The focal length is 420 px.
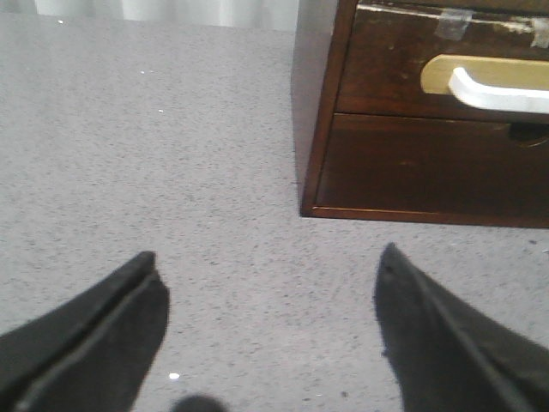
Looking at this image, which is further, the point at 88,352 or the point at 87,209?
the point at 87,209

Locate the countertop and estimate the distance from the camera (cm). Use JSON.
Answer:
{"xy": [171, 172], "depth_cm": 43.1}

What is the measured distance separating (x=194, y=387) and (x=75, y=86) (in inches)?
16.55

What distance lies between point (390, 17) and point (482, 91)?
0.076 meters

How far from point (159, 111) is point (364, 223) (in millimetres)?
283

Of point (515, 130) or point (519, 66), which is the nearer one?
point (519, 66)

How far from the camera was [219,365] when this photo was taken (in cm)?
28.9

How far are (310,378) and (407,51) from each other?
23.1 cm

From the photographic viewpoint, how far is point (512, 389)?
0.205ft

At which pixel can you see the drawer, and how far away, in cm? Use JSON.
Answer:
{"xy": [430, 166], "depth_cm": 35.5}

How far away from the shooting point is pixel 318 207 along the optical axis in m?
0.387

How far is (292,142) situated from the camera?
484 mm

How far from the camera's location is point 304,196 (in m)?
0.380

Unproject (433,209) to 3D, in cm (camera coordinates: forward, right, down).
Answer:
(38.9, 14.6, 2.0)

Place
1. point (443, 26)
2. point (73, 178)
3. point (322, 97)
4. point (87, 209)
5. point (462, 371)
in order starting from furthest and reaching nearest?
point (73, 178), point (87, 209), point (322, 97), point (443, 26), point (462, 371)

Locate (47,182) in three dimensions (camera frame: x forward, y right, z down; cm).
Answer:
(40.6, -21.8, -0.4)

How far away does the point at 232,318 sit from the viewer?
1.032 feet

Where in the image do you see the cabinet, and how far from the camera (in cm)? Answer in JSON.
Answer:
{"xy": [322, 103], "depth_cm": 31.7}

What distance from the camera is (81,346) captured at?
0.072 m

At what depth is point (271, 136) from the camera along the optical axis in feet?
1.607
